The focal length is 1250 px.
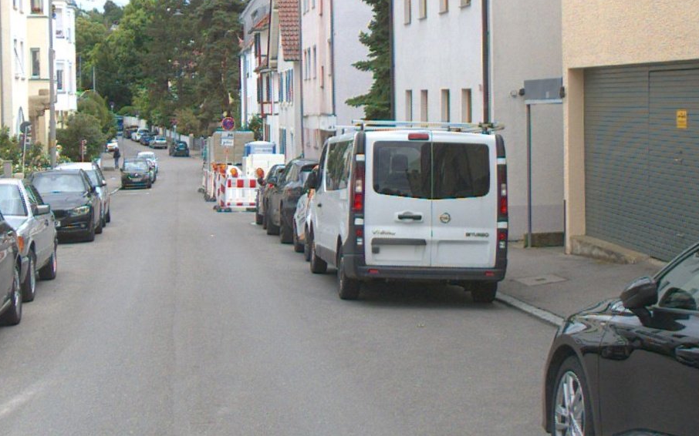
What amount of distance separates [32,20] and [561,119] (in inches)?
1726

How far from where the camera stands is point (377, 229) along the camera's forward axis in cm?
1432

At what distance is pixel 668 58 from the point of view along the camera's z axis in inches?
630

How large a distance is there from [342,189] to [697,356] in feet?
33.5

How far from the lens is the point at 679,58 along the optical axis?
51.2 ft

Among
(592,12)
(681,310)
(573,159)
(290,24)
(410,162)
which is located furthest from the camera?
(290,24)

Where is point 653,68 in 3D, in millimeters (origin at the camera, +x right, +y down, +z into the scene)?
(3898, -1857, 16487)

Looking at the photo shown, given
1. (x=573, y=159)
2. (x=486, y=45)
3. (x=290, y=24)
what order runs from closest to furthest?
1. (x=573, y=159)
2. (x=486, y=45)
3. (x=290, y=24)

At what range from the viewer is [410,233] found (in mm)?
14331

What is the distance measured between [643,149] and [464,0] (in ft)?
29.2

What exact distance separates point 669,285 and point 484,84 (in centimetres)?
1807

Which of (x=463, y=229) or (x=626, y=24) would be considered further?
(x=626, y=24)

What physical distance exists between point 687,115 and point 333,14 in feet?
104

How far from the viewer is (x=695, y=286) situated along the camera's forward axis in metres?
5.76

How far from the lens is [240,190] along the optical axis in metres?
41.6

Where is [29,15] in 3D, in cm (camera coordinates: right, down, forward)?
(-1608, -974, 6118)

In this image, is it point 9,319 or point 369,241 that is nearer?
point 9,319

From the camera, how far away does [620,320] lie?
622 cm

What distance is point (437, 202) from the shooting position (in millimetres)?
14373

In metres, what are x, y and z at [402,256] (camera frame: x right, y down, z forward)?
(0.59, 0.41, 14.33)

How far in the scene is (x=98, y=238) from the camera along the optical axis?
2592 centimetres

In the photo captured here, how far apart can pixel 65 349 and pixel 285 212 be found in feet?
47.8

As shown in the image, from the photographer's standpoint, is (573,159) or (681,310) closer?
(681,310)
